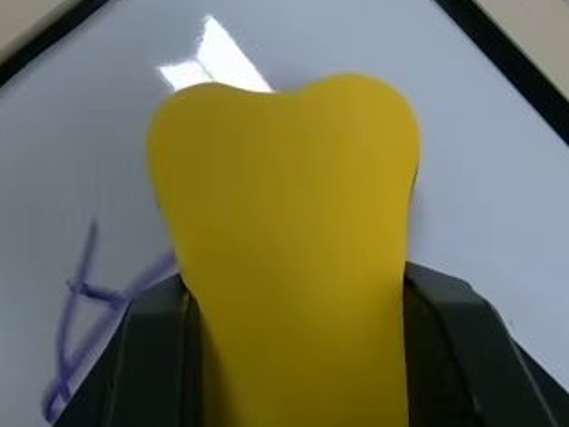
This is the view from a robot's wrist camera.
Estimate how far from the lens the yellow eraser located at [285, 341] is. Use mm. Number only.
Answer:
91
Give me the range from the camera to the spot at pixel [186, 109]. Use mm. Number only.
Answer:
93
What's the z-distance of the star scribble located at [87, 321] from the camera in mm? Number only.
Answer:
116
Give the 3D distance separating the spot at pixel [222, 305] and the yellow eraser located at [285, 341]. Use mm. Number only.
Answer:
9
